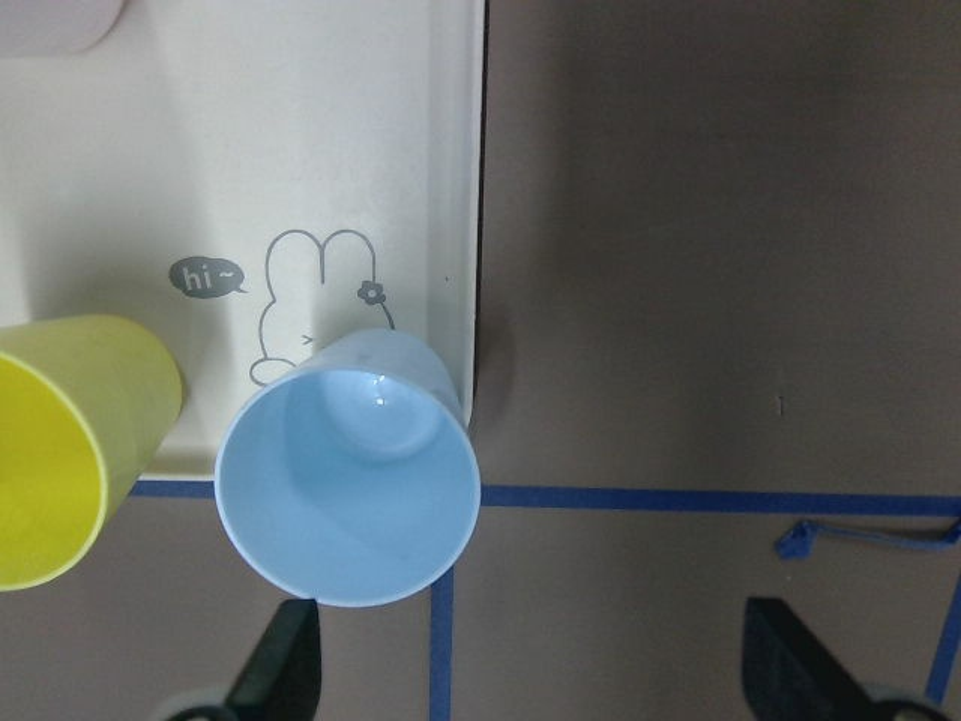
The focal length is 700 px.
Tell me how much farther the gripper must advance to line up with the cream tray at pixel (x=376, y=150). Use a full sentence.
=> Projected onto the approach axis, the distance from the fingertips to the cream tray comes to 107 mm.
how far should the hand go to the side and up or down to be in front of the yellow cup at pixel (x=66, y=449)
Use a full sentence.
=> The end effector points straight at the yellow cup at pixel (x=66, y=449) after shifting 166 mm left and 15 mm up.
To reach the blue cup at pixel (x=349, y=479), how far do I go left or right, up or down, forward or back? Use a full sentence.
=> In the end effector's own frame, reaching the blue cup at pixel (x=349, y=479) takes a move of 64 mm left, 2 mm up and 102 mm forward.
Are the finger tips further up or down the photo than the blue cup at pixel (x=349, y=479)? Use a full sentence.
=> In the photo, the finger tips appear further down.
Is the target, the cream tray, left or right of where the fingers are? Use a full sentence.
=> From the hand's current position, the cream tray is to the left.
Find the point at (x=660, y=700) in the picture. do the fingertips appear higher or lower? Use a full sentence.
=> The fingertips are higher in the picture.
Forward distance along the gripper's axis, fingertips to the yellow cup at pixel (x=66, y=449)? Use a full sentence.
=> Only counting the approach direction, the yellow cup at pixel (x=66, y=449) is forward of the fingertip plane by 95 mm.
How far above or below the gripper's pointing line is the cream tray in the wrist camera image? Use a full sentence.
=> Looking through the wrist camera, the vertical separation between the gripper's forward line and the cream tray is 123 mm up.
